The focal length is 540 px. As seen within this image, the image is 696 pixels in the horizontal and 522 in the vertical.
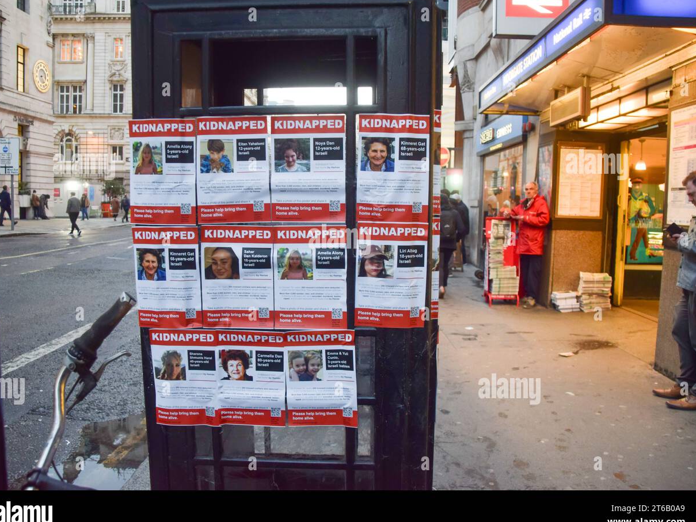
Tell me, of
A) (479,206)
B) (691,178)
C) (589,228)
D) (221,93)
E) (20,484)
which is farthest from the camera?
(479,206)

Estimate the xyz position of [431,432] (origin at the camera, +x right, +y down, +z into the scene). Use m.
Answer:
(0.31, 0.64, 2.01)

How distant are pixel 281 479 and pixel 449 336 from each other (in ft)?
17.7

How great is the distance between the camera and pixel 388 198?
191 cm

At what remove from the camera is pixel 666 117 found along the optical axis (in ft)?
24.1

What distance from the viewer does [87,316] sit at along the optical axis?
7.68 meters

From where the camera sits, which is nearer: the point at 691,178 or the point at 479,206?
the point at 691,178

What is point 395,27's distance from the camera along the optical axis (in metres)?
1.82

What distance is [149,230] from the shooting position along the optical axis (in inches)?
77.8

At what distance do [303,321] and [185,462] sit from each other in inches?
27.6

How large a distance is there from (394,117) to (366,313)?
2.27 ft

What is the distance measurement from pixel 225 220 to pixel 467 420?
3.28 metres

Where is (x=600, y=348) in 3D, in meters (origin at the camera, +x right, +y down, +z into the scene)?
(3.07, 1.06, 6.57)

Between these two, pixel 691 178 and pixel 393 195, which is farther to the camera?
pixel 691 178

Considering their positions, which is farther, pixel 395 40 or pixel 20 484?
pixel 20 484

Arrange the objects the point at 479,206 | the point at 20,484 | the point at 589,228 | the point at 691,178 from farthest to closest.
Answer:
the point at 479,206 → the point at 589,228 → the point at 691,178 → the point at 20,484

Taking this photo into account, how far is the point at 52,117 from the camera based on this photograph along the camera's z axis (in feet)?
127

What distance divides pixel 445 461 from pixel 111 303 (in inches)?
263

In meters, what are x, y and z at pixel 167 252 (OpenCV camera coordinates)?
(-0.66, -0.03, 1.97)

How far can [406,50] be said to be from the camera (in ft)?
5.96

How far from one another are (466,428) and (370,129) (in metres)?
3.19

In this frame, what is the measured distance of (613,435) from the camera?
4.18 metres

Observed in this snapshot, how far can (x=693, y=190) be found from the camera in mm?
4528
